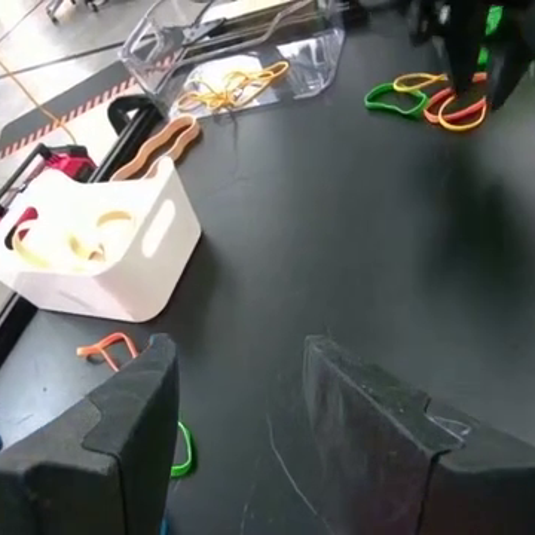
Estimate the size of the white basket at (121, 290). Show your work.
True size ≈ 15.7 cm
Opposite edges: (50, 310), (138, 180)
Size in pixels = √((138 - 50)² + (310 - 180)²) = 157 px
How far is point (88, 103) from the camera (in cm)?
307.5
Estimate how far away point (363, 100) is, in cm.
50.0
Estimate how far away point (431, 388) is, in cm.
29.2
